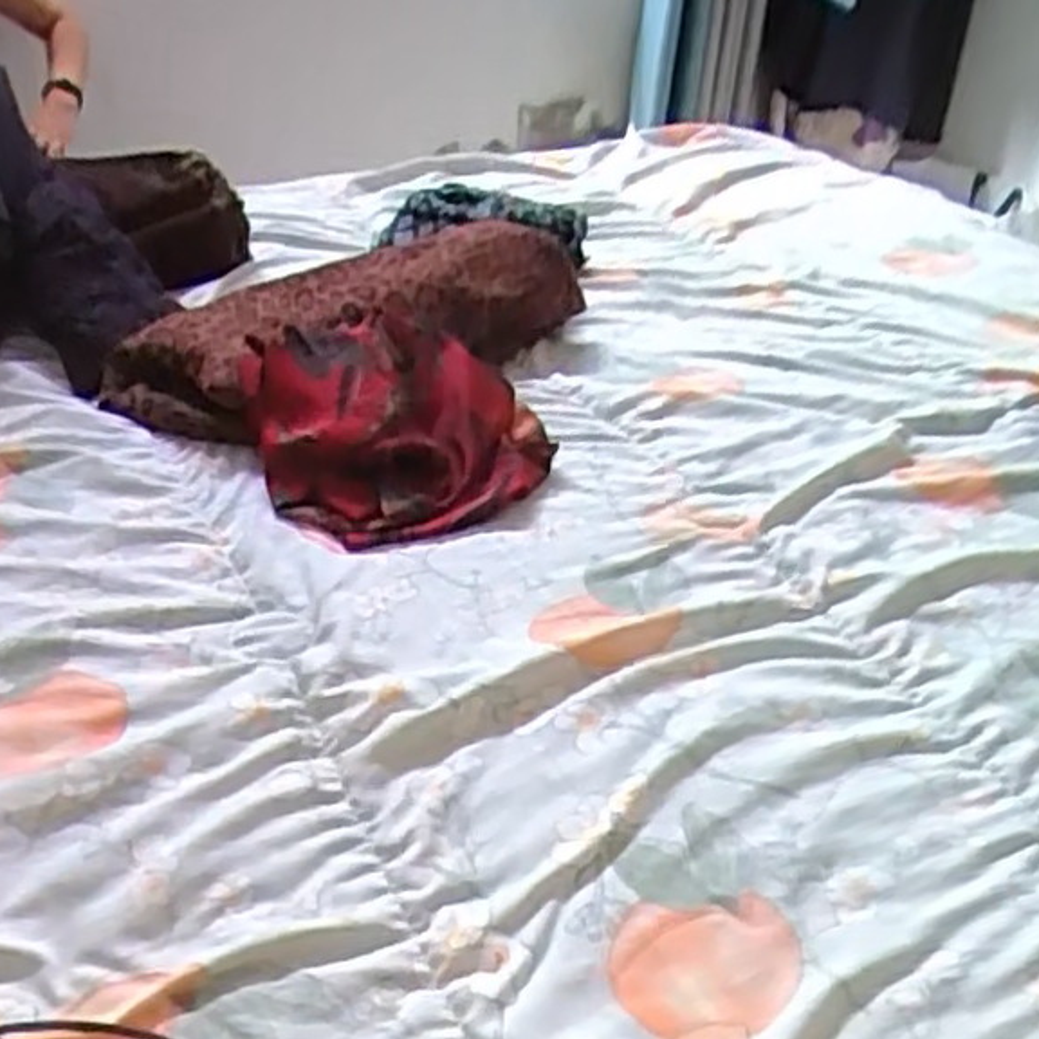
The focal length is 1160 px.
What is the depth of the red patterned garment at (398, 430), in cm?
102.3
